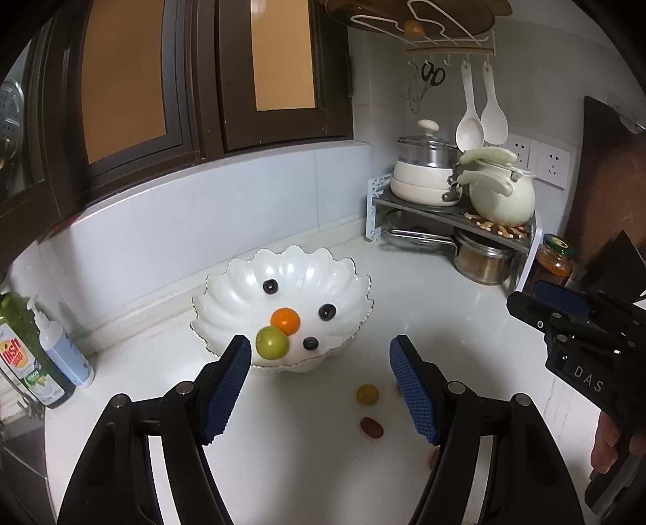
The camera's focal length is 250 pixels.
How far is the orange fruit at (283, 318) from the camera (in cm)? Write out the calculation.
Physical size: about 4.6 cm
Opposite edges: (273, 312), (299, 328)
Apparent size = sqrt((299 - 273)^2 + (328 - 312)^2) = 31 px
Depth = focal length * physical size / apparent size = 250 * 4.6 / 31 = 37.1 cm
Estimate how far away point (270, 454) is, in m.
0.228
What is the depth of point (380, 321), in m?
0.405
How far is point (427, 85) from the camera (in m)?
0.418
